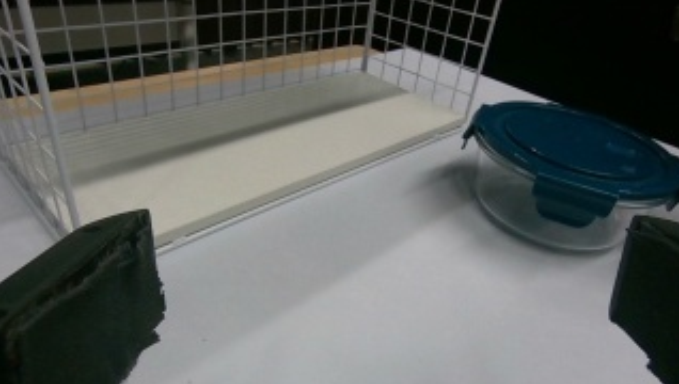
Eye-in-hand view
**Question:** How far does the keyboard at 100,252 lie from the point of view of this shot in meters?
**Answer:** Keyboard not visible

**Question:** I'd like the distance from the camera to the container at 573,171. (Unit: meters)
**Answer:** 0.309m

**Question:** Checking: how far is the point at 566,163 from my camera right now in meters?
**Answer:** 0.313m

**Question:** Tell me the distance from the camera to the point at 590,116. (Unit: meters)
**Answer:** 0.386m

